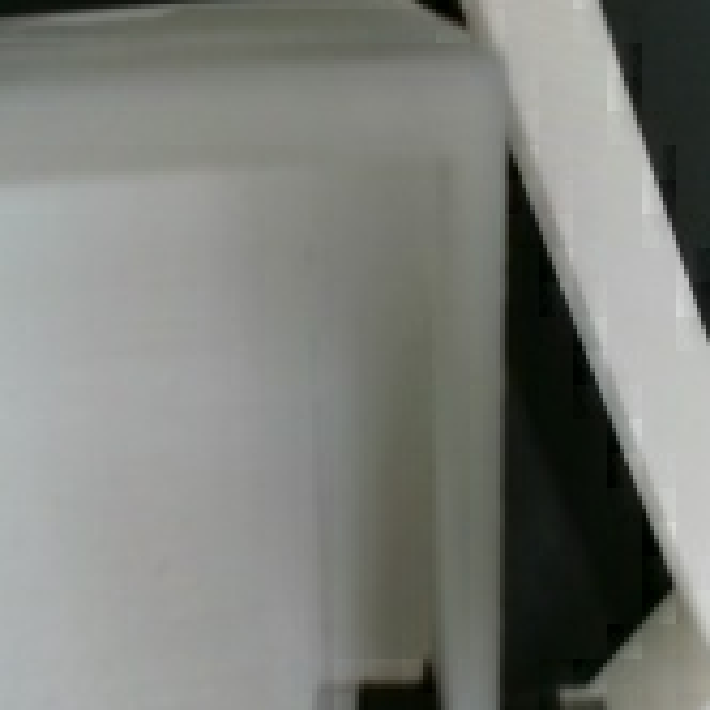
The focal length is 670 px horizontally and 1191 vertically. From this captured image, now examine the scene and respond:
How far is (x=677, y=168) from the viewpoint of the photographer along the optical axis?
17.2cm

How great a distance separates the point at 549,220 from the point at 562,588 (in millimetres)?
73

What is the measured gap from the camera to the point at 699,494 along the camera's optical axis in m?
0.157

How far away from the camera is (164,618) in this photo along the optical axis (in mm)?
141

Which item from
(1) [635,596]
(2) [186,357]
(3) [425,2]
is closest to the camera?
(2) [186,357]

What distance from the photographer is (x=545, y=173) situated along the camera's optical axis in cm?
14.3

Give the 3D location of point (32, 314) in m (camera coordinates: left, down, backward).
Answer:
(0.061, -0.004, -0.135)

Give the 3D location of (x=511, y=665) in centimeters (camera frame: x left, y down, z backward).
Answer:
(-4.6, 5.2, -19.6)

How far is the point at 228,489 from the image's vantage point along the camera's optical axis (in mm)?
138

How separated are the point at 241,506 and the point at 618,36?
0.112 metres

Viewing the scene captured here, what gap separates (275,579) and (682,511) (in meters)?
0.097

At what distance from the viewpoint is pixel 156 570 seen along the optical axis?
140mm

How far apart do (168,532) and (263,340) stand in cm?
2.9

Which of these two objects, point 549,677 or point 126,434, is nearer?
point 126,434

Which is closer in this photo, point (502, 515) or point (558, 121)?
point (558, 121)

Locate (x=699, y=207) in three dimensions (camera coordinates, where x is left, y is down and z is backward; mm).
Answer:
(-91, -22, -174)

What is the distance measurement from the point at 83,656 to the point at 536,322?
11.7cm

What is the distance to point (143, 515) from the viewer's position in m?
0.139

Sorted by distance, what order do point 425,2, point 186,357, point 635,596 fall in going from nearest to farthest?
point 186,357 → point 425,2 → point 635,596

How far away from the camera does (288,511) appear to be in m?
0.138

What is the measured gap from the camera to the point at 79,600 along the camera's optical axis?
0.141 m
